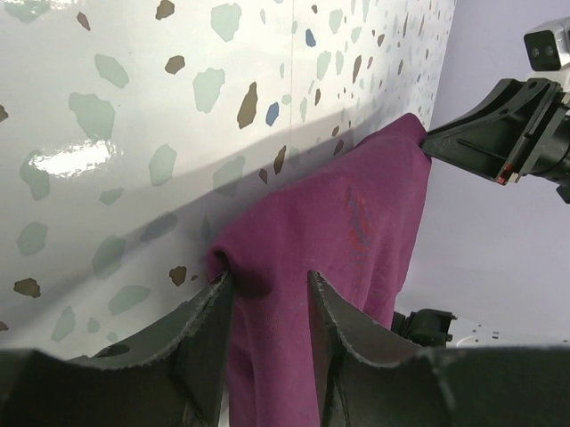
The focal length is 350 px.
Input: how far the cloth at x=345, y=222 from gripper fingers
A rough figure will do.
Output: ~8 cm
